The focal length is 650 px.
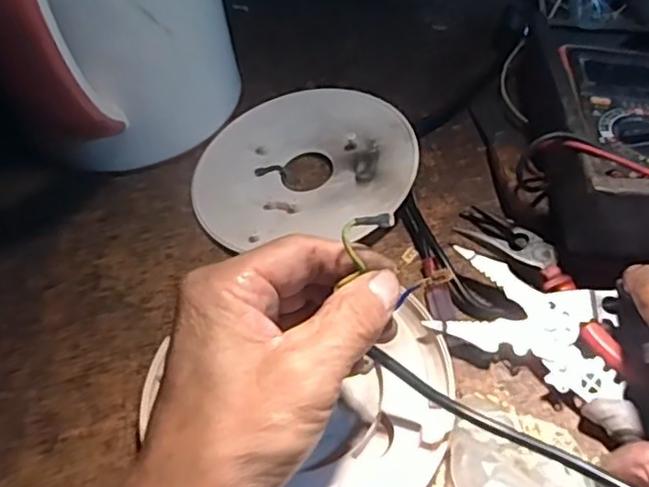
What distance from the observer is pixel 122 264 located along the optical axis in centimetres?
41.3

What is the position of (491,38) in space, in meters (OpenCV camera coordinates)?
(0.140, -0.171, 0.512)

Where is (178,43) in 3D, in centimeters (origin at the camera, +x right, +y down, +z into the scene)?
(-9.8, -13.8, 43.9)

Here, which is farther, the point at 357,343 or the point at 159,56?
the point at 159,56

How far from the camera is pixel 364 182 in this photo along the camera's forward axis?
419 millimetres

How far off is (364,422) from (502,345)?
82 millimetres

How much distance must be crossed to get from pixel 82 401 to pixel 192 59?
0.231m

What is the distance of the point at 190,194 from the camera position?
1.447 feet

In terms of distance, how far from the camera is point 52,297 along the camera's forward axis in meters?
0.401

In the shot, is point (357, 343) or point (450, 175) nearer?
point (357, 343)

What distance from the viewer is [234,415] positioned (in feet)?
0.760

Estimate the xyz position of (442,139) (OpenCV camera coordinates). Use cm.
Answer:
(8.7, -7.6, 45.8)

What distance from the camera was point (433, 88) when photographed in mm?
485

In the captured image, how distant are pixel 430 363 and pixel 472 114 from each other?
200mm

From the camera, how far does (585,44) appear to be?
17.08 inches

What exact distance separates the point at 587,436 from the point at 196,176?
290 mm

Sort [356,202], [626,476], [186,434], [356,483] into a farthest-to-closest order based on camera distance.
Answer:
[356,202] > [356,483] > [626,476] > [186,434]

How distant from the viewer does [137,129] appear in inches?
17.12

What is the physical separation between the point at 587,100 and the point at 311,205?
0.190 meters

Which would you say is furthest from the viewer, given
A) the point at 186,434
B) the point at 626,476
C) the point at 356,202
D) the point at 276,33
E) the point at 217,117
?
the point at 276,33

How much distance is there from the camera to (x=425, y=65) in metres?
0.504

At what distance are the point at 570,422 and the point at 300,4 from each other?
16.52 inches

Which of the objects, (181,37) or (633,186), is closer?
(633,186)
